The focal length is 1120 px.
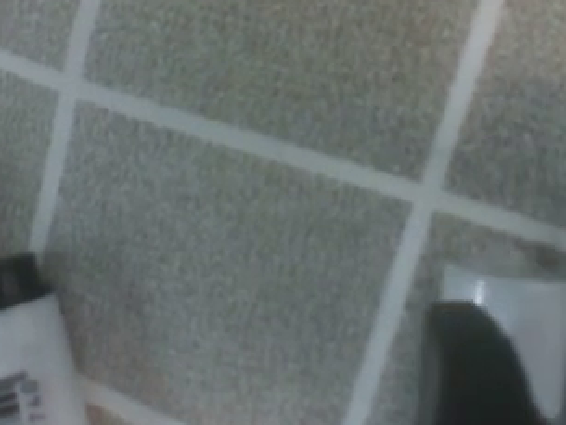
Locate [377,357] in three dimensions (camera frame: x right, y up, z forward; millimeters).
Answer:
(12, -19, 149)

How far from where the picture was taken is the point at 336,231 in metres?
0.148

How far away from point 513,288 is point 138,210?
0.166ft

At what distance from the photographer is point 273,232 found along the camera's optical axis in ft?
0.491

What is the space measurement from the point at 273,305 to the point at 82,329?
0.027 meters

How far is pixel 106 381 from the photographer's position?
0.511ft

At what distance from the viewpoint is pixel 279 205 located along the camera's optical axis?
0.149 meters

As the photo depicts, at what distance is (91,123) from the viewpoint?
0.153m

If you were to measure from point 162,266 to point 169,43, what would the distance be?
30 millimetres

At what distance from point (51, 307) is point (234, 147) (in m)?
0.033

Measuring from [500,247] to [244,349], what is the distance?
3.6cm

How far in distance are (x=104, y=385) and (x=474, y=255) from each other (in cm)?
5.4

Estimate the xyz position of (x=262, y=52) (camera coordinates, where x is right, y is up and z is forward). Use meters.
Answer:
(-0.003, 0.021, 0.148)

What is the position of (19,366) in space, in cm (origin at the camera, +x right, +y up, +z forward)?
(-3.5, -2.0, 14.7)

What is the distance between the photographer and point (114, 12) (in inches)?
5.93

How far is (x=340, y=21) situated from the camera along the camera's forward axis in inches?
5.73

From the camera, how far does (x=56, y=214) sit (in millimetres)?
155

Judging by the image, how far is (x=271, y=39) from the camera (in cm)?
14.7
